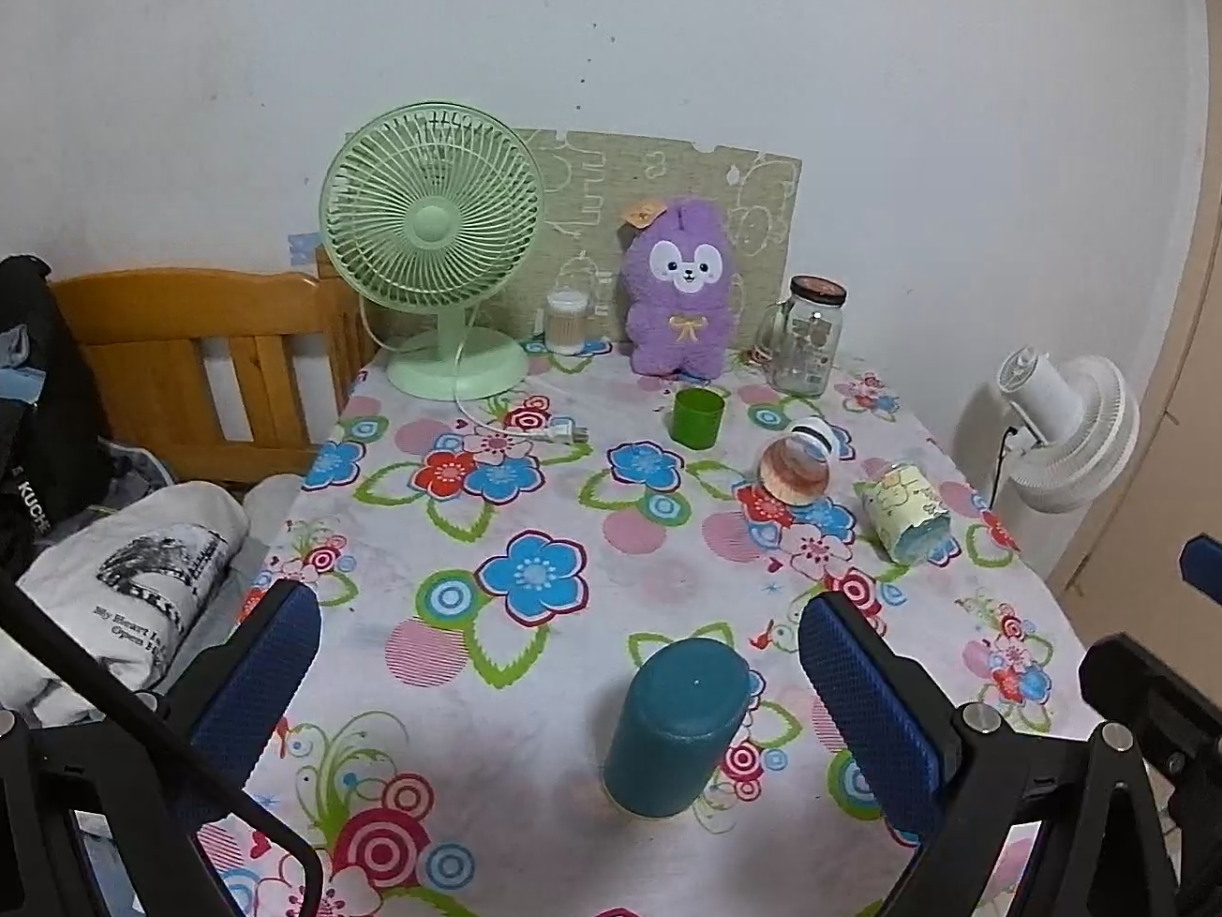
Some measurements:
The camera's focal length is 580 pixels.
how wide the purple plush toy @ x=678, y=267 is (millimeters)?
~129 millimeters
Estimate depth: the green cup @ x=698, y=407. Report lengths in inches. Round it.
~24 inches
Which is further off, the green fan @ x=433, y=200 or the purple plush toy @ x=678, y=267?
the purple plush toy
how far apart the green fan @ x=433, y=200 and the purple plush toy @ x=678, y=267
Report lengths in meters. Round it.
~0.32 meters
